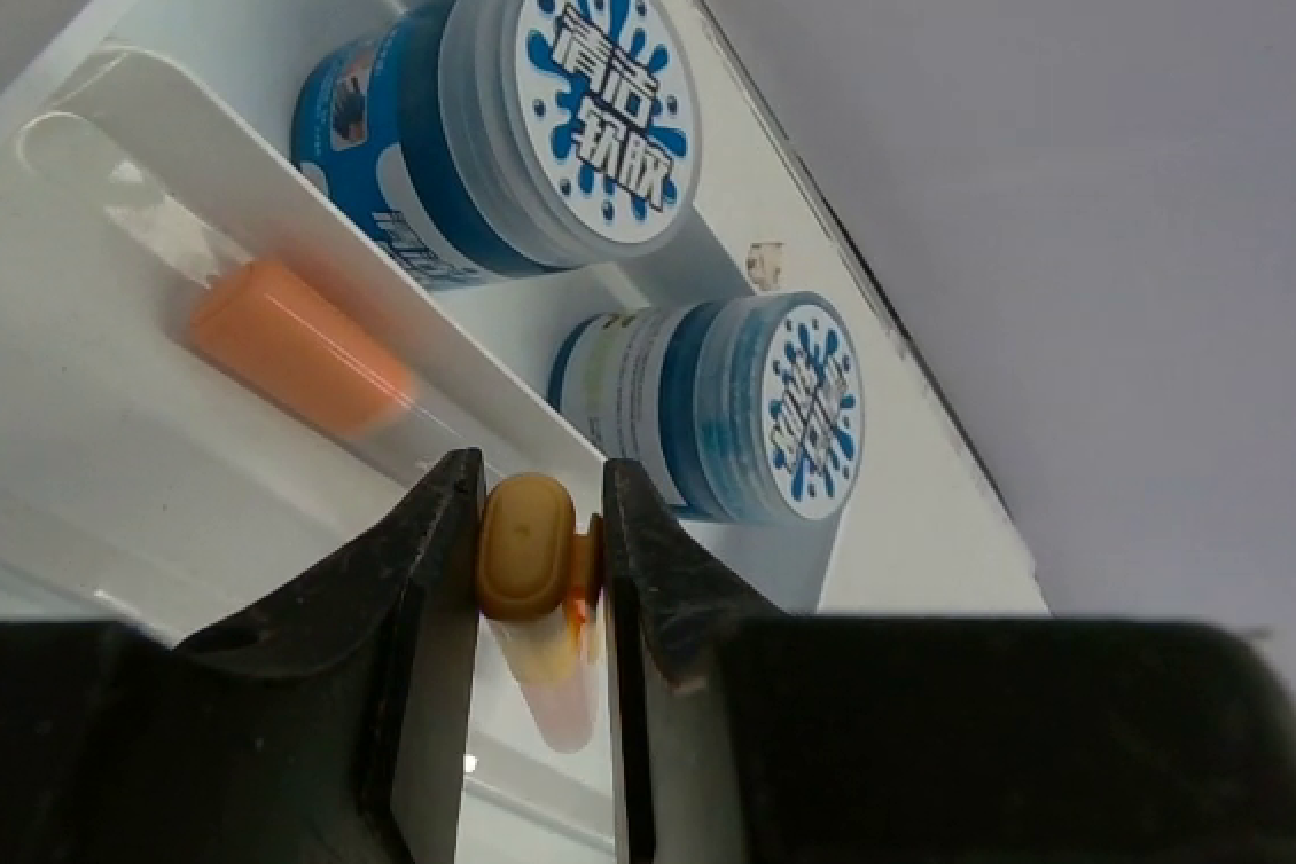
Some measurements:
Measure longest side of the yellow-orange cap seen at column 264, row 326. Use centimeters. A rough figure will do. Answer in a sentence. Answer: At its longest, the yellow-orange cap seen at column 264, row 326 measures roughly 5 centimetres.
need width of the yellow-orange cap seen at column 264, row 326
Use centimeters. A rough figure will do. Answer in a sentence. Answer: The yellow-orange cap seen at column 264, row 326 has a width of 2 centimetres.
